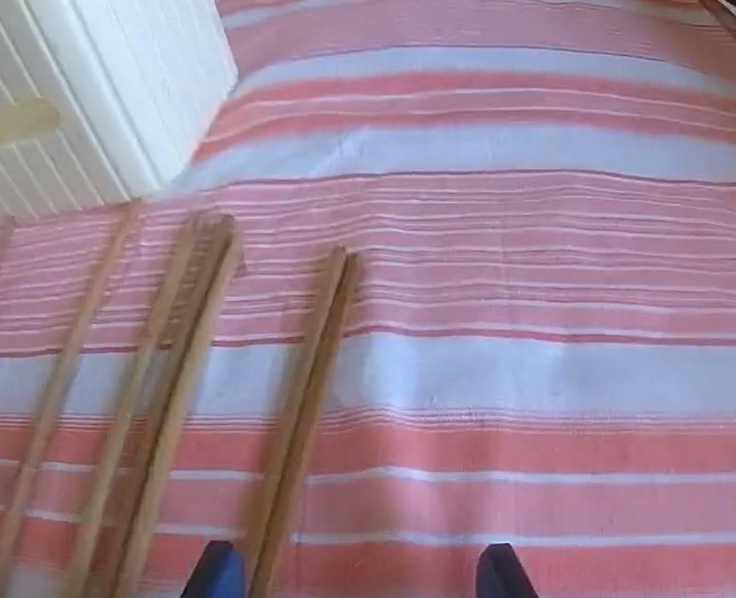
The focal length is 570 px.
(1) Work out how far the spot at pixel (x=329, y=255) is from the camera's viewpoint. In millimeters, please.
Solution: 201 mm
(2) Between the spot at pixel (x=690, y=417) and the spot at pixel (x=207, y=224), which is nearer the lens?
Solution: the spot at pixel (x=690, y=417)
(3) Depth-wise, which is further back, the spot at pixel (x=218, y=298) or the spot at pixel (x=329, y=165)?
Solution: the spot at pixel (x=329, y=165)
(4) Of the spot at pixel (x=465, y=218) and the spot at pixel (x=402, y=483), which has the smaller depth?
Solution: the spot at pixel (x=402, y=483)
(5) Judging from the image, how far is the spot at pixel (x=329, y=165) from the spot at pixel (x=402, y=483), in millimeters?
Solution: 141 mm
